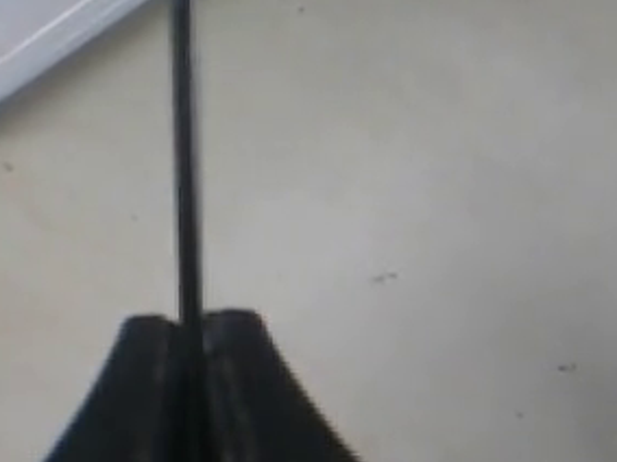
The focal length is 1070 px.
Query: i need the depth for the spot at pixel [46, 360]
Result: Around 9.1 inches.
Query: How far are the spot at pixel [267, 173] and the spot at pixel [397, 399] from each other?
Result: Around 2.2 inches.
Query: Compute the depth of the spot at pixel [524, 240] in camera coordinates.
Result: Around 8.4 inches.
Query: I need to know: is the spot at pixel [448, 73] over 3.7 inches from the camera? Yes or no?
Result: Yes.
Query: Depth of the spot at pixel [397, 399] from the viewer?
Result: Around 9.0 inches.
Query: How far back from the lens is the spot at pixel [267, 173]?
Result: Around 8.2 inches.
